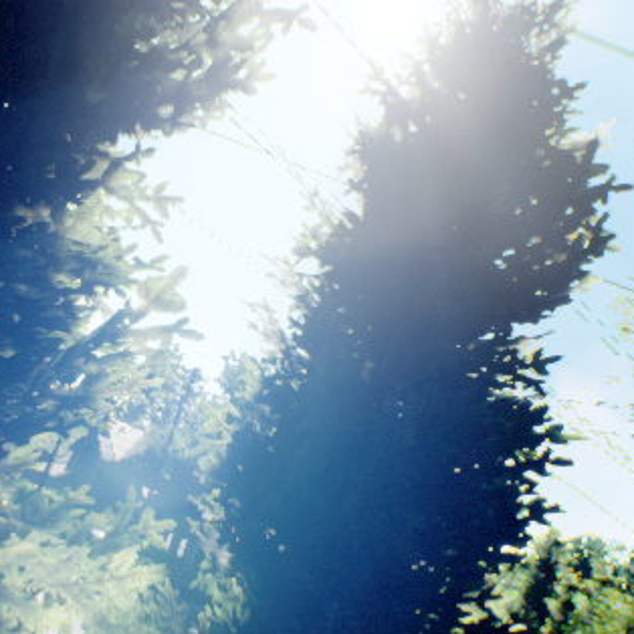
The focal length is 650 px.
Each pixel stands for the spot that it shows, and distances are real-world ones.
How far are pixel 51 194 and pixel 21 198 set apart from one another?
1.01 feet

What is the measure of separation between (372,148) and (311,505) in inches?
161

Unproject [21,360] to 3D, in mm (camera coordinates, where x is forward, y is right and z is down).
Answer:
(4008, -1954, 291)

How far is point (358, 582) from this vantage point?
702cm

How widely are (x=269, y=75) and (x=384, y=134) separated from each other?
8.62 ft

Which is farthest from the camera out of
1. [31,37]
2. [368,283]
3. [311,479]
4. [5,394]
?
[368,283]

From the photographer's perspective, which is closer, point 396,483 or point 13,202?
point 13,202

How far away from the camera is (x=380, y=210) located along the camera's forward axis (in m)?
8.10

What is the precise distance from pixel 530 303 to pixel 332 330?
2.68m

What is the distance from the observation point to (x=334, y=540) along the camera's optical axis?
672 centimetres

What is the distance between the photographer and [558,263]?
8.00 metres

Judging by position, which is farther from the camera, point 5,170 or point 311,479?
point 311,479

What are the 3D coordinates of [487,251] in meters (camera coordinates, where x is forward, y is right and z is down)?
(8.82, 2.11, -0.80)

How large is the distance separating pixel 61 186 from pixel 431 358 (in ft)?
14.3

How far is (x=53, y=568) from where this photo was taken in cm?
367

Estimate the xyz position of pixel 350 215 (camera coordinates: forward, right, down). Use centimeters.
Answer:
(807, 35, -120)

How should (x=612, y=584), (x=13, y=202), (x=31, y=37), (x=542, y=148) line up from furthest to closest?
(x=612, y=584), (x=542, y=148), (x=13, y=202), (x=31, y=37)

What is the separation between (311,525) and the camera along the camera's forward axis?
6.61 meters

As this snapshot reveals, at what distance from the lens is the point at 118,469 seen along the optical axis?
6154 centimetres

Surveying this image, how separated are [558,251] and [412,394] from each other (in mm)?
2765

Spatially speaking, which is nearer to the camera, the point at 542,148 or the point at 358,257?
the point at 358,257

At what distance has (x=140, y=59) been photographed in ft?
15.7

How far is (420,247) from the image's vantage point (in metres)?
7.51
